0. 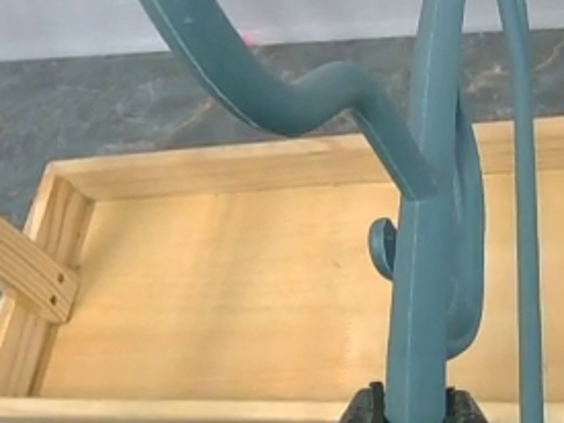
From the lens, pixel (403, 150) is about 14 centimeters away.
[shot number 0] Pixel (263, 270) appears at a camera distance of 68 centimeters.
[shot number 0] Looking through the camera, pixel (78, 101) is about 89 centimeters away.
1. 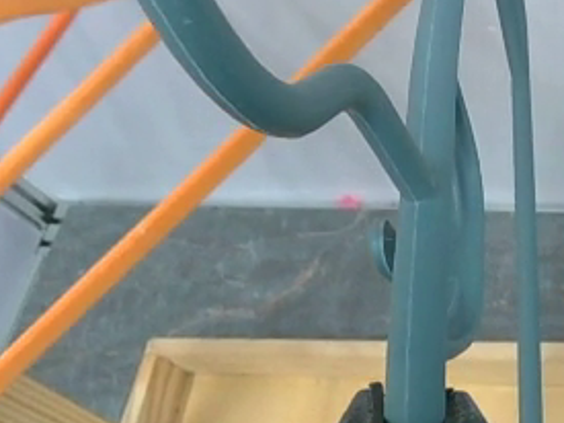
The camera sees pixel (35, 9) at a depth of 26 centimeters.
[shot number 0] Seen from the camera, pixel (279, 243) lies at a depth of 69 centimeters.
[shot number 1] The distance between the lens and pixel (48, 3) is 26 centimeters.
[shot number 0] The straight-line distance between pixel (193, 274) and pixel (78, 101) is 28 centimeters.
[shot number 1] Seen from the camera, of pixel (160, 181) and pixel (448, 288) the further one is pixel (160, 181).
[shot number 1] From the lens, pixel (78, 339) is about 85 centimeters away.
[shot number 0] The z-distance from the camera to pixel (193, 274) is 71 centimeters.
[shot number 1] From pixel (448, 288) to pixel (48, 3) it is 17 centimeters.
